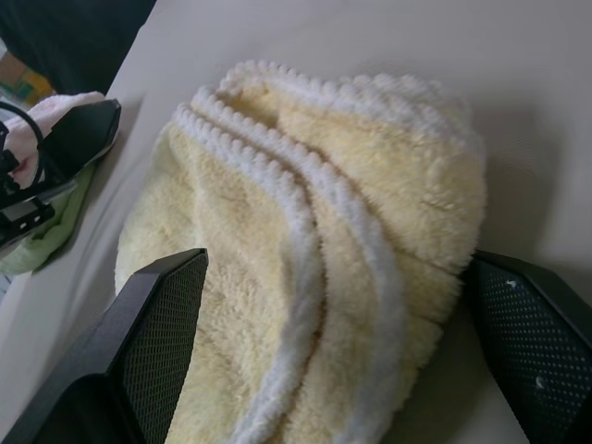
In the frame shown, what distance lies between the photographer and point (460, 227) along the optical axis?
84mm

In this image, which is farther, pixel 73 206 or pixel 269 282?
pixel 73 206

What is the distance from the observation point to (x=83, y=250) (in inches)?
12.84

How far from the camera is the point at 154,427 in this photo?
2.57 inches

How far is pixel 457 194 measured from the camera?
84 millimetres

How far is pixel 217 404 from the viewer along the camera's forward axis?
0.343 ft

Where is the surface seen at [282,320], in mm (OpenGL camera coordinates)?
(-3, -28, -104)

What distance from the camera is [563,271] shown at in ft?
0.276

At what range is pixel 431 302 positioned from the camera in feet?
0.280

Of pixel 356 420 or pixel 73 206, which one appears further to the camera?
pixel 73 206

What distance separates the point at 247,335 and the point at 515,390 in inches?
2.81

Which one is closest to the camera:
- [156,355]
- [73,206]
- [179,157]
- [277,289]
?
[156,355]

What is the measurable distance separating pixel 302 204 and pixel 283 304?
0.097 ft

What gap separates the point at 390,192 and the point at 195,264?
0.052m

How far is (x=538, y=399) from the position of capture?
0.219ft

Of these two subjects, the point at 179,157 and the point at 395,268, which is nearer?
the point at 395,268

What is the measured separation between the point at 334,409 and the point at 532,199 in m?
0.072

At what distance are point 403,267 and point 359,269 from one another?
0.010 meters

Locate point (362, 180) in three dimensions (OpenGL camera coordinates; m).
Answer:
(0.018, 0.011, -0.094)

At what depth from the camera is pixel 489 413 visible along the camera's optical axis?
0.270ft

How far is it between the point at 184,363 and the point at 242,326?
1.37 inches

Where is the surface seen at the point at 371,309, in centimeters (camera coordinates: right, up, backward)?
(1.8, -2.0, -8.3)

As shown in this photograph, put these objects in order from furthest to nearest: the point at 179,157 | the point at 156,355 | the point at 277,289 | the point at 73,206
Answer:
the point at 73,206 > the point at 179,157 > the point at 277,289 > the point at 156,355
